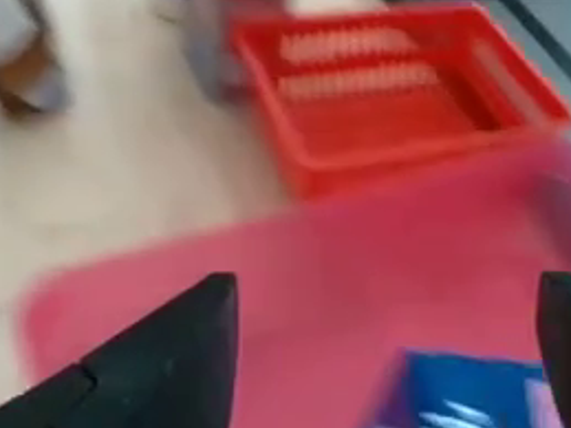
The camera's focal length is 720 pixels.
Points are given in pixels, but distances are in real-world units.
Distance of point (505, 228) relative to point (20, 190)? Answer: 24.6cm.
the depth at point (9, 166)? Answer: 36.6cm.
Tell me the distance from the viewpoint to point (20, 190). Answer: 35.6cm.
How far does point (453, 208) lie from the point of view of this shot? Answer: 35.2cm.
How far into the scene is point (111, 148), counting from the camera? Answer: 38.2cm.
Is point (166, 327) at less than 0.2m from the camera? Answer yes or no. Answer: Yes.
